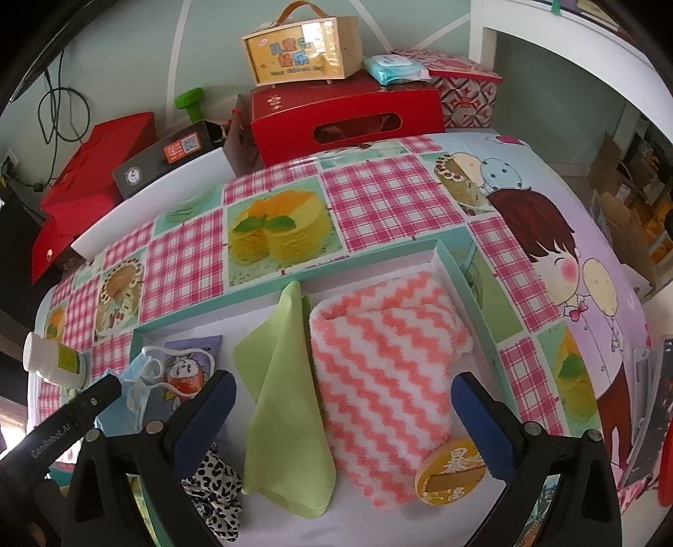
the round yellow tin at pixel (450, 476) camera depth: 11.8 cm
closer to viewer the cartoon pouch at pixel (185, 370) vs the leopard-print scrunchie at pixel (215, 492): the leopard-print scrunchie
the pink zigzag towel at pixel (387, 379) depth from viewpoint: 14.6 cm
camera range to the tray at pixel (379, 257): 19.3 cm
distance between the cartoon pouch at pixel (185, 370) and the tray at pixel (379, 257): 18.0 cm
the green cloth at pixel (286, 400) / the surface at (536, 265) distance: 25.3 cm
